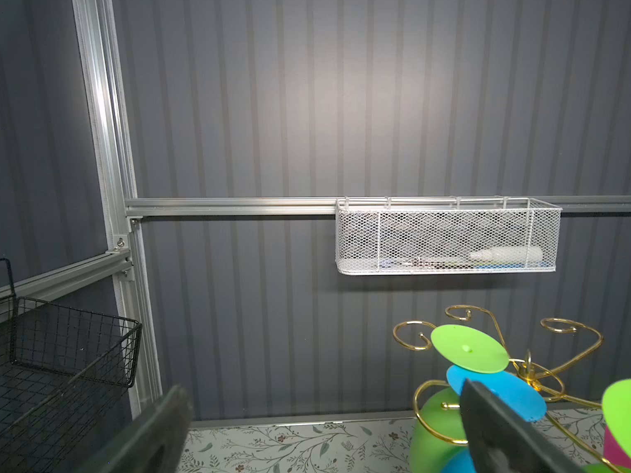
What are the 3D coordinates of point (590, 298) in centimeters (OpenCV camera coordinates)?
(64.4, 13.6, 62.4)

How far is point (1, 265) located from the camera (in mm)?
364

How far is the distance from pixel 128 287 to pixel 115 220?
0.13m

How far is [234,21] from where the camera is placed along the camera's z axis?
52.9 cm

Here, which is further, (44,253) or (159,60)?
(159,60)

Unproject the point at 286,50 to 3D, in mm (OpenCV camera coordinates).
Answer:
(-53, -332, 536)

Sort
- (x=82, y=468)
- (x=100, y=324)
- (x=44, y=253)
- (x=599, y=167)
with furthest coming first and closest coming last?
(x=599, y=167)
(x=100, y=324)
(x=44, y=253)
(x=82, y=468)

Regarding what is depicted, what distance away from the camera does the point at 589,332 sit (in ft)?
2.09

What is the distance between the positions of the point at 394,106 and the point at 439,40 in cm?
13.9

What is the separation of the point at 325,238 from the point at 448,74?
1.278 ft

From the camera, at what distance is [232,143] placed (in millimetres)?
566

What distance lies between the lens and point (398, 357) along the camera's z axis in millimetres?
648

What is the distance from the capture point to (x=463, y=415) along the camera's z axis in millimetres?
91

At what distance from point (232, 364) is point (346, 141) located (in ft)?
1.75

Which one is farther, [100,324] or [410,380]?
[410,380]

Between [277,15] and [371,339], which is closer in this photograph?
[277,15]

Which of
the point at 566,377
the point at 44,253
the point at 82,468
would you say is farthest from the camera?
the point at 566,377

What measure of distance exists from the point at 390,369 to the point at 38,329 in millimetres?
646

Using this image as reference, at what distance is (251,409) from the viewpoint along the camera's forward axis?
669 millimetres

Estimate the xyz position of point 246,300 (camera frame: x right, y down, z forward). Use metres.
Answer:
(-0.152, 0.134, 0.621)

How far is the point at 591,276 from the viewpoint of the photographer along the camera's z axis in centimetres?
61.5

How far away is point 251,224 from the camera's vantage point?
59.2 cm

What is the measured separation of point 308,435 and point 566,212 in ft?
2.36
